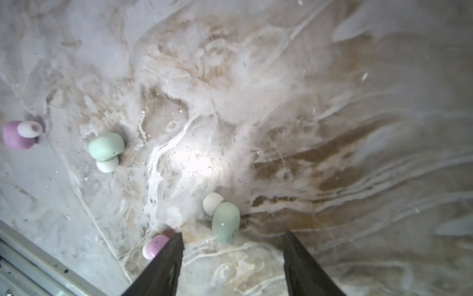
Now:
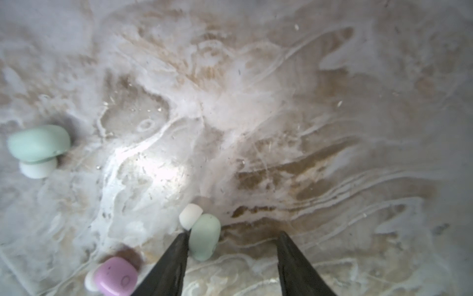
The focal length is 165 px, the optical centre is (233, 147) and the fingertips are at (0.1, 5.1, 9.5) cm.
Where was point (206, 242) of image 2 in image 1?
[225, 229]
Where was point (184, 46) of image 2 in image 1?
[194, 51]
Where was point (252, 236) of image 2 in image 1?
[274, 226]
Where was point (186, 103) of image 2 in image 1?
[200, 102]
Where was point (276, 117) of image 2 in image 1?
[286, 103]
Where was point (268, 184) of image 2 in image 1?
[286, 173]
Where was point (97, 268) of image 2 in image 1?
[149, 241]
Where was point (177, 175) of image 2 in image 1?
[200, 168]
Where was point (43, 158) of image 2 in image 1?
[109, 157]
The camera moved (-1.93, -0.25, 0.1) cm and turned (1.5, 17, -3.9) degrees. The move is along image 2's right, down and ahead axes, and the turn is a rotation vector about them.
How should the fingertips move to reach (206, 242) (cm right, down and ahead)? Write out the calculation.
In image 1: (225, 229)
Lens distortion: small
Corrected for the turn = (225, 229) rotated by (-1.5, -17, 3.9) degrees = (167, 238)
Parallax in x = 167 - 206 = -39 px
Pixels from centre = 167 - 233 = -66 px
Depth = (focal length × move right - pixels from centre × move ahead) / parallax = (165 × (-1.93) - (-66) × 0.1) / (-39) = (-318.45 - (-6.6)) / (-39) = -311.85 / (-39) = 8.0 cm
Right of the camera ≈ -1.3 cm
Down from the camera ≈ 4.3 cm
Offset = (right, down, depth) - fingertips = (-1.3, 4.3, 8.0) - (0.1, 5.1, 9.5) = (-1.4, -0.8, -1.5) cm
Between the fingers? maybe
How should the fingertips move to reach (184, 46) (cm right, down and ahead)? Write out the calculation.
In image 1: (194, 51)
Lens distortion: small
Corrected for the turn = (194, 51) rotated by (-1.5, -17, 3.9) degrees = (145, 41)
Parallax in x = 145 - 184 = -39 px
Pixels from centre = 145 - 233 = -88 px
Depth = (focal length × move right - pixels from centre × move ahead) / parallax = (165 × (-1.93) - (-88) × 0.1) / (-39) = (-318.45 - (-8.8)) / (-39) = -309.65 / (-39) = 7.9 cm
Right of the camera ≈ -2.3 cm
Down from the camera ≈ -4.5 cm
Offset = (right, down, depth) - fingertips = (-2.3, -4.5, 7.9) - (0.1, 5.1, 9.5) = (-2.4, -9.6, -1.6) cm
Between the fingers? no
